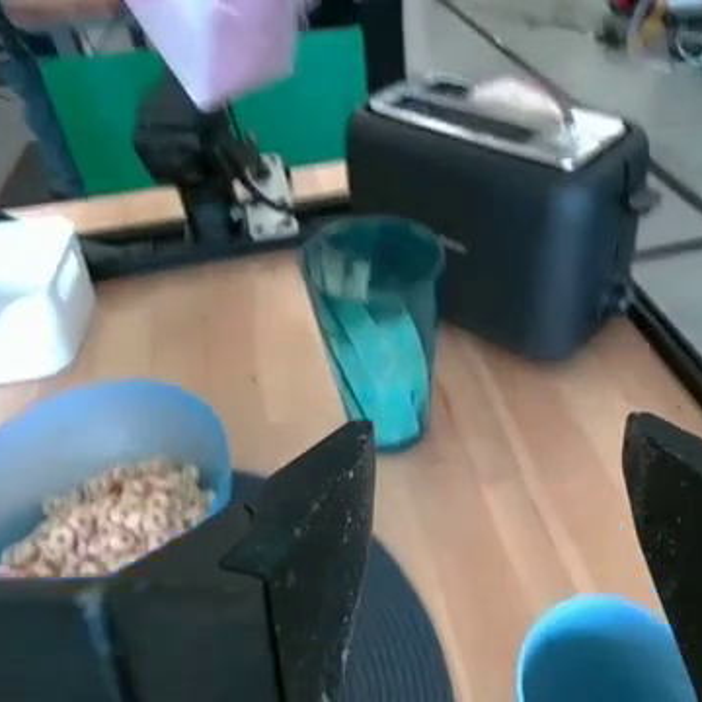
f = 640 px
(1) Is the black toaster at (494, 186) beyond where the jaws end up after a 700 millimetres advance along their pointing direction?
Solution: no
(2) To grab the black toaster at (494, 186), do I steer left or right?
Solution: right
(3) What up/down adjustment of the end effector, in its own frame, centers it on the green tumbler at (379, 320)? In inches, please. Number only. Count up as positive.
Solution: -2.5
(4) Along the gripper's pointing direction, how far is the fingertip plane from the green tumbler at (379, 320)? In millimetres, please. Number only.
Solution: 262
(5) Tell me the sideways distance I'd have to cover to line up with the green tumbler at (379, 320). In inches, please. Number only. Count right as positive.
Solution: -1.6
